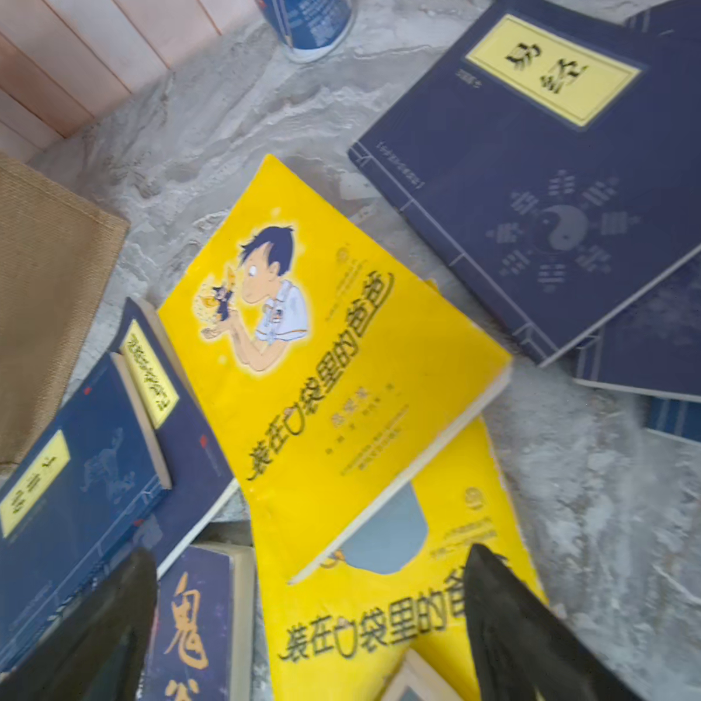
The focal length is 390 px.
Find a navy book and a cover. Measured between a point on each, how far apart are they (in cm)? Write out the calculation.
Navy book: at (581, 144), depth ≈ 19.9 cm
Cover: at (340, 368), depth ≈ 21.7 cm
Difference in the image plane ≈ 16.2 cm
Depth difference = 21.7 − 19.9 = 1.8 cm
Total distance = √(difference in the image plane² + depth difference²) = √(16.2² + 1.8²) = 16.3 cm
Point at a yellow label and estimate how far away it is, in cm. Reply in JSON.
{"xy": [565, 76], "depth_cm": 20.9}
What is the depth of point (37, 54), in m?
0.446
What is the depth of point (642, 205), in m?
0.176
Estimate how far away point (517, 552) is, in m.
0.168
